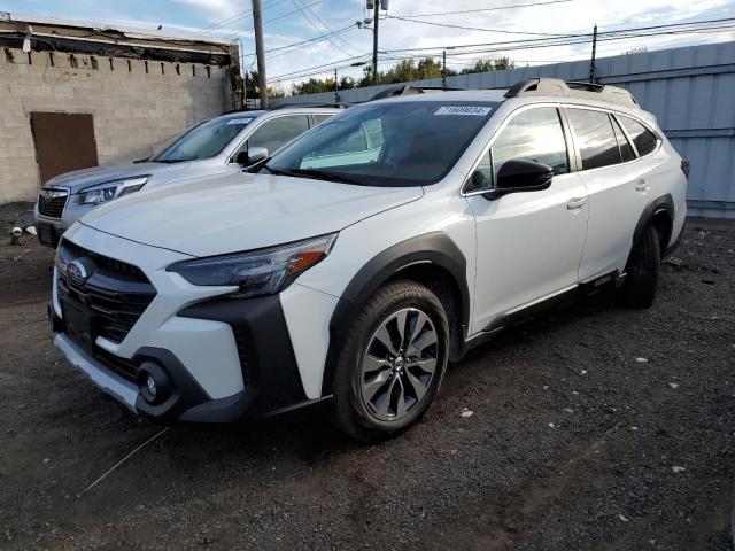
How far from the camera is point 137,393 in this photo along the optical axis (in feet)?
7.89

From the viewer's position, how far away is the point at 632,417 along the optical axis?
3178 mm

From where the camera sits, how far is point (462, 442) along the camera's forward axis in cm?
294

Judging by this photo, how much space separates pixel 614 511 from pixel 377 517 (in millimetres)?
1000

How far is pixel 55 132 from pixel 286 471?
13.3 m

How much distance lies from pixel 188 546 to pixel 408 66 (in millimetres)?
47186

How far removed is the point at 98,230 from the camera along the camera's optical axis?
9.15 ft

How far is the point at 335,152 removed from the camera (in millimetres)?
3730

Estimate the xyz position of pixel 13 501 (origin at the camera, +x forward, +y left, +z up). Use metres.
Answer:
(2.50, 1.55, -0.99)

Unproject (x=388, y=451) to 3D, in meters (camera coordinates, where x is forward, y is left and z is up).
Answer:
(2.85, -0.11, -0.88)

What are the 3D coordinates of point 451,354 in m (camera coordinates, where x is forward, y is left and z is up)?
(3.19, -0.47, -0.44)

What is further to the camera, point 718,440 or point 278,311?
point 718,440

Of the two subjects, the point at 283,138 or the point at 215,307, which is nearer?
the point at 215,307

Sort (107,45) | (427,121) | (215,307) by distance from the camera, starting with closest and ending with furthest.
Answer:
1. (215,307)
2. (427,121)
3. (107,45)

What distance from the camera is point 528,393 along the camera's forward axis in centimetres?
347

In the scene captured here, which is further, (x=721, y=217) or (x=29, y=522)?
(x=721, y=217)

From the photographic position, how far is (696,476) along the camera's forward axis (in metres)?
2.62

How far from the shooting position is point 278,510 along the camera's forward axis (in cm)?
244

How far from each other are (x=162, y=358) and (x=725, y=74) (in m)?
9.92

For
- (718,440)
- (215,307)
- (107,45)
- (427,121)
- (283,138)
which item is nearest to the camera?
(215,307)

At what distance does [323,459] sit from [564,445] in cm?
122

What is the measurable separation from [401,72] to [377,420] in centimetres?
4649

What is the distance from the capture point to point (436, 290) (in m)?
3.03
